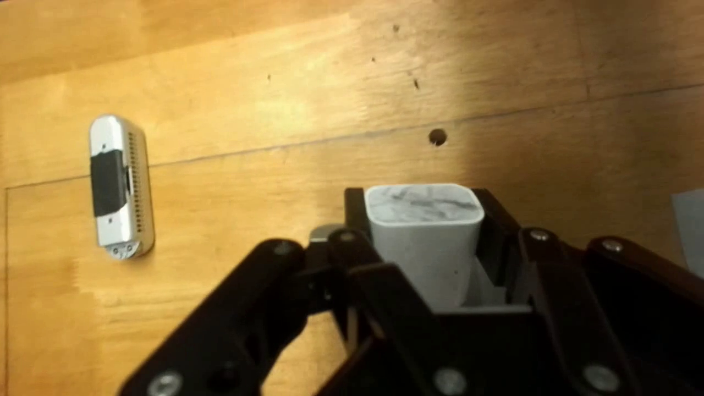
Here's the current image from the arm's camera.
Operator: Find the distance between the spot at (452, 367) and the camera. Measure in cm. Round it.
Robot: 7
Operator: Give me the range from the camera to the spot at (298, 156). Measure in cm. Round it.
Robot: 25
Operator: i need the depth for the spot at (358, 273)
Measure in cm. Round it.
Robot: 10
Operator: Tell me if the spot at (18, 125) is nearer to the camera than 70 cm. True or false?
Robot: true
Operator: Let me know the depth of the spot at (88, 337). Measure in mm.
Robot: 265
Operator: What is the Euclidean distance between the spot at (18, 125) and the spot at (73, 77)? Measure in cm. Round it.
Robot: 6
